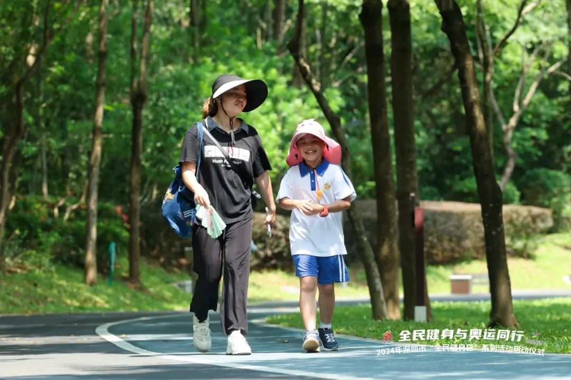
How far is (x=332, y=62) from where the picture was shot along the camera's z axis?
49.0 m

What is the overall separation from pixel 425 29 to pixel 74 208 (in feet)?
48.7

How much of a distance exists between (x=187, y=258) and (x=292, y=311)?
11142mm

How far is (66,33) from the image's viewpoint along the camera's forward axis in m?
31.3

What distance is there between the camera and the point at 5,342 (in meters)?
12.9

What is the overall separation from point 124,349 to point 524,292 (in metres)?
27.8

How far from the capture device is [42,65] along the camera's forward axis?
3172 cm

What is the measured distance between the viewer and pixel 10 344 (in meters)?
12.4

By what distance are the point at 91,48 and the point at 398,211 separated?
19.9 metres

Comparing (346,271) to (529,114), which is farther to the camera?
(529,114)

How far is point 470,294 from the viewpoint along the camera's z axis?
37.8 metres

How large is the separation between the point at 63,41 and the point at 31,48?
4888mm

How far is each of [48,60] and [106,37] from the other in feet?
9.32

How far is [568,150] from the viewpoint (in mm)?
54469

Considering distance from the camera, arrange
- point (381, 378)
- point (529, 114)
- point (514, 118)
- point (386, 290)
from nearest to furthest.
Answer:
point (381, 378)
point (386, 290)
point (514, 118)
point (529, 114)

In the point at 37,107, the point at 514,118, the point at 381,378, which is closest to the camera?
the point at 381,378

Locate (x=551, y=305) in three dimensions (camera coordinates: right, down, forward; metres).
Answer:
(5.52, 2.40, 25.11)

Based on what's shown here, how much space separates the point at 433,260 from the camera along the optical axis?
45.0 m

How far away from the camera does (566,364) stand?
8352mm

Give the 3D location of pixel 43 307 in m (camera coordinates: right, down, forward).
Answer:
(-5.30, 2.57, 26.45)

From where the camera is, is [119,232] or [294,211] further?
[119,232]

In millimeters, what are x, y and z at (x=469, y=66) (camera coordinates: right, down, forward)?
(2356, -1575, 15477)

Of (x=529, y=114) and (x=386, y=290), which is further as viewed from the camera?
(x=529, y=114)
